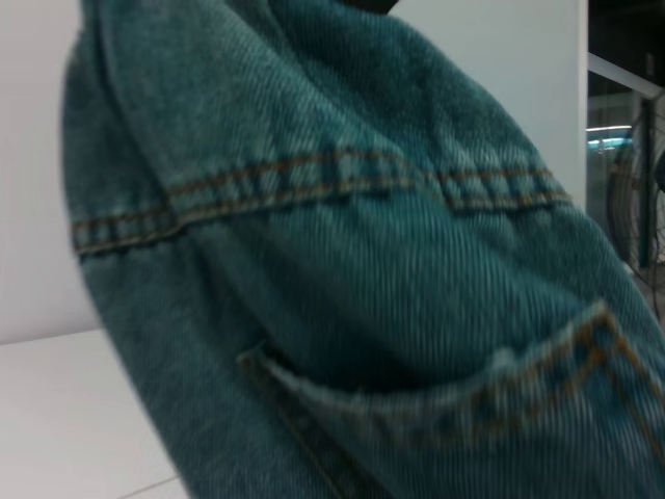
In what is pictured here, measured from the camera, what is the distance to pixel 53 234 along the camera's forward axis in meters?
1.050

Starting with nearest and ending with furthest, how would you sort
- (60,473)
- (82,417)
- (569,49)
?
1. (60,473)
2. (82,417)
3. (569,49)

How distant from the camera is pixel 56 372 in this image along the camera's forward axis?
2.652 feet

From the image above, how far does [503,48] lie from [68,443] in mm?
640

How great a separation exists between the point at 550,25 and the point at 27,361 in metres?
0.796

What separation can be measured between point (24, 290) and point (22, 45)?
38.7cm

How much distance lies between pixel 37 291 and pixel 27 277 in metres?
0.029

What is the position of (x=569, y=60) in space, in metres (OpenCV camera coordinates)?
(0.277, -0.218, 0.725)

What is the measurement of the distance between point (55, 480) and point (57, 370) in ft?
1.182

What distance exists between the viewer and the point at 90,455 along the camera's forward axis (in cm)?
53.5

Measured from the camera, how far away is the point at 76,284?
1.085 m

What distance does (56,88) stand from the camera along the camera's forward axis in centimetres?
105.6

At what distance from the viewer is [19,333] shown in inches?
39.46

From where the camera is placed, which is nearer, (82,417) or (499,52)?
(82,417)

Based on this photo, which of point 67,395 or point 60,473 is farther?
point 67,395

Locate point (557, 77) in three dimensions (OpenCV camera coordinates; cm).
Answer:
(26.6, -20.2, 73.4)

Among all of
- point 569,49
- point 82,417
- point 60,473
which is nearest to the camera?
point 60,473

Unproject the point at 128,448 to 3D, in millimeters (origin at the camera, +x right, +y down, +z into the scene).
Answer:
(-170, 169, 549)

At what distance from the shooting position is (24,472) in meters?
0.505

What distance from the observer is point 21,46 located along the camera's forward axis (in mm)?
1006

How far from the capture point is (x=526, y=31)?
29.65 inches

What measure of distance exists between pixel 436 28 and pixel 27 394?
0.662 metres
